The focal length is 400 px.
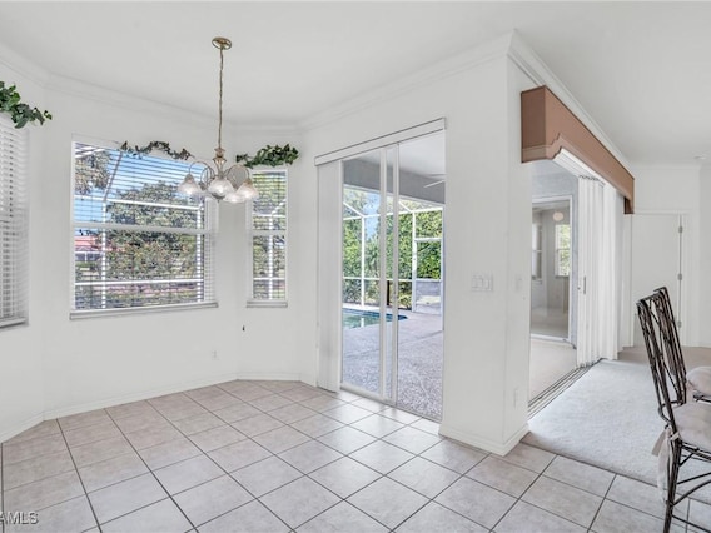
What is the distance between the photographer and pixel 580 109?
148 inches

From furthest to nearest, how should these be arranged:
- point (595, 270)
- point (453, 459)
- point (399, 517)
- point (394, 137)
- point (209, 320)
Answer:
1. point (595, 270)
2. point (209, 320)
3. point (394, 137)
4. point (453, 459)
5. point (399, 517)

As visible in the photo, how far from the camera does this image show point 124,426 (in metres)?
3.11

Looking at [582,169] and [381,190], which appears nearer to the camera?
[381,190]

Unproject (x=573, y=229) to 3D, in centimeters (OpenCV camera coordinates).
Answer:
(329, -56, 604)

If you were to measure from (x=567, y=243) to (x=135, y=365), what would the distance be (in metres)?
6.31

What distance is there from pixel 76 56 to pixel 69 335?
216 centimetres

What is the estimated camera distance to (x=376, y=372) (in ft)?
13.2

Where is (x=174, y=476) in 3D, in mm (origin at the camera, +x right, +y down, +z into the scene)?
(-1091, 1263, 2394)

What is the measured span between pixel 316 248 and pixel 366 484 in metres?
2.31

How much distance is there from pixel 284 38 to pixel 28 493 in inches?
122

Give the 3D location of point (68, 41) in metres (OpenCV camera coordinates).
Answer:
(-1.94, -1.51, 2.67)

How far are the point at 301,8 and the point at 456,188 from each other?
4.96ft

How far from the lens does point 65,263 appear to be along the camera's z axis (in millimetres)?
3258

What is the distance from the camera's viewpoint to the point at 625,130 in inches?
176

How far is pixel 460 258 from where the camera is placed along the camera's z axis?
288 cm

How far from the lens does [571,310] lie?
5.94 meters

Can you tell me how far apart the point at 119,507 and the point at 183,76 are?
2987 mm

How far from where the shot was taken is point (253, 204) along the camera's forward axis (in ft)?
14.1

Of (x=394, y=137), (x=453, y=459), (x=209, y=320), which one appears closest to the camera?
(x=453, y=459)

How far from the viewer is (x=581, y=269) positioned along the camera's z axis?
507cm

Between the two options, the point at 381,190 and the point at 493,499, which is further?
the point at 381,190

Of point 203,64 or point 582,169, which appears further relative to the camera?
point 582,169
